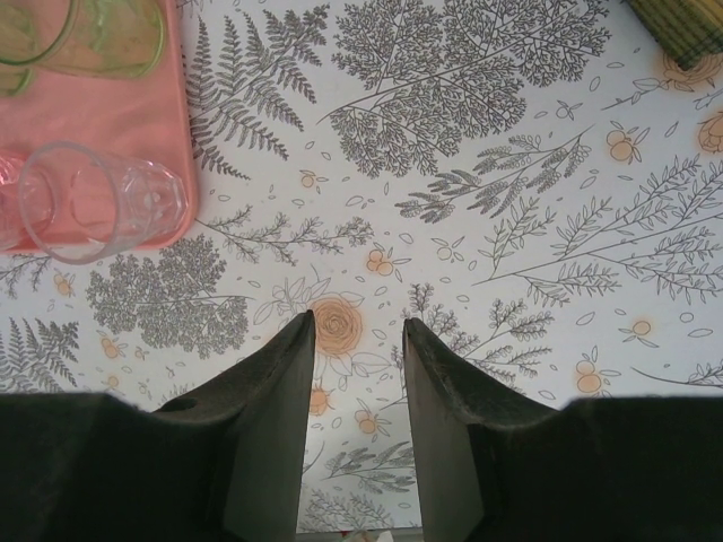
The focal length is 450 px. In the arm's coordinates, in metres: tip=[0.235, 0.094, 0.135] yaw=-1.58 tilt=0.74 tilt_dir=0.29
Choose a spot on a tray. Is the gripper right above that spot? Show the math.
Tray: pixel (113, 119)
Going straight down, the gripper lands at: (415, 267)
Offset right in the image ≈ -0.202 m
Offset up in the image ≈ 0.092 m
Image right, in the arm's axes = (cos(yaw), sin(yaw)) = (cos(-1.58), sin(-1.58)) = (-0.009, -1.000)
Image up, in the arm's axes = (-sin(yaw), cos(yaw)) = (1.000, -0.009)
Move = offset right * image right + offset up * image up = -0.202 * (-0.009, -1.000) + 0.092 * (1.000, -0.009) = (0.094, 0.201) m
New position = tip + move = (0.235, 0.094) + (0.094, 0.201) = (0.329, 0.295) m
Length of the move = sqrt(0.094^2 + 0.201^2) = 0.222 m
Lined up (within 0.02 m)? 0.222 >= 0.02, so no
